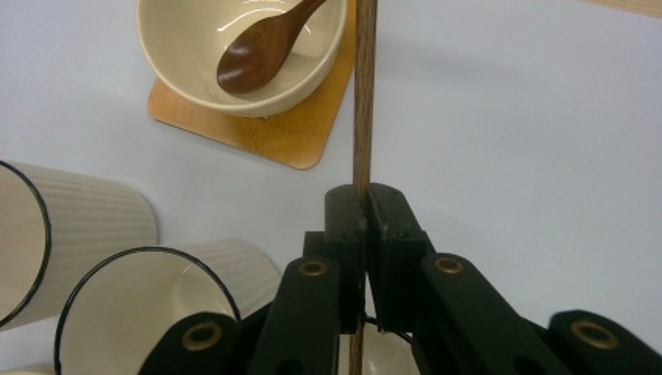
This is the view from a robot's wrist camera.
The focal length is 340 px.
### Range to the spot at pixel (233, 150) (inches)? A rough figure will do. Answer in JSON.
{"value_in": 10}

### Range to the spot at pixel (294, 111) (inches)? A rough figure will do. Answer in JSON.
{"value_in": 10}

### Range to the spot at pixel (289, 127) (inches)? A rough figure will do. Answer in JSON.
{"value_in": 10}

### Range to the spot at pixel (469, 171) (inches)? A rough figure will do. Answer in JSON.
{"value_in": 9}

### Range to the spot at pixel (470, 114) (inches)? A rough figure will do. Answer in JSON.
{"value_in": 9}

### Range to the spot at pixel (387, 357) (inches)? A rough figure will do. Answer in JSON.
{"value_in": 9}

